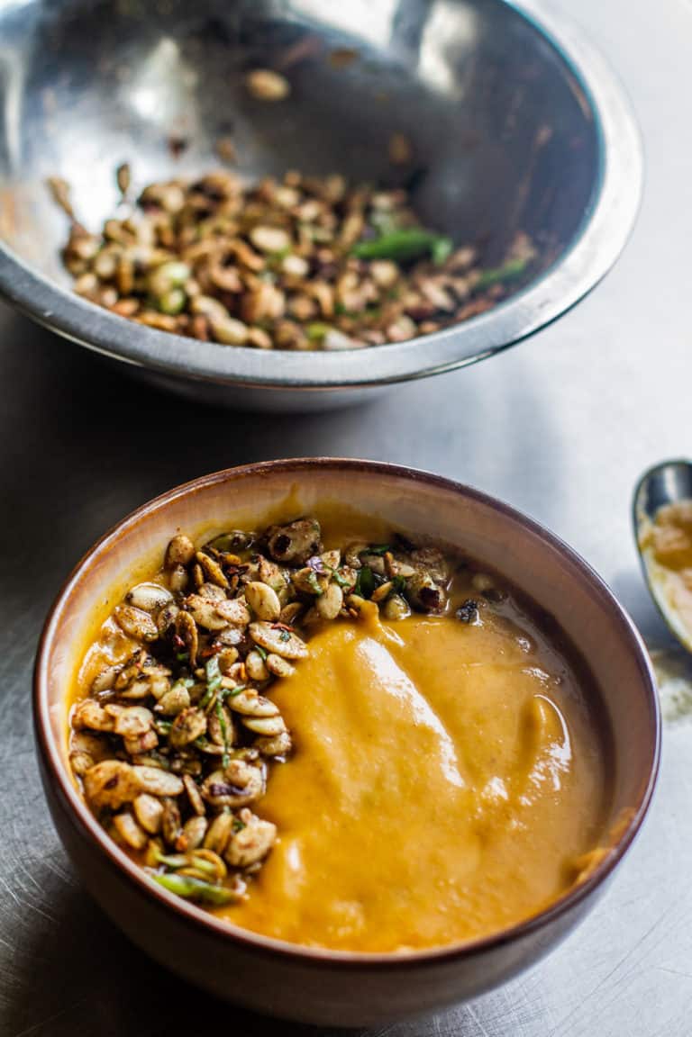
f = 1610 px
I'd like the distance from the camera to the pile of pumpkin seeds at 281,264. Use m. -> 0.590 meters
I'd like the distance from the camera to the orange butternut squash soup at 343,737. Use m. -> 0.372 meters
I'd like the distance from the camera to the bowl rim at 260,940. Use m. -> 0.327 meters
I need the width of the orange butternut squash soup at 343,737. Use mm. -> 127 millimeters
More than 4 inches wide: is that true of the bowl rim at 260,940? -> Yes
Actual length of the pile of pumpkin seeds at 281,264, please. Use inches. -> 6.6 inches
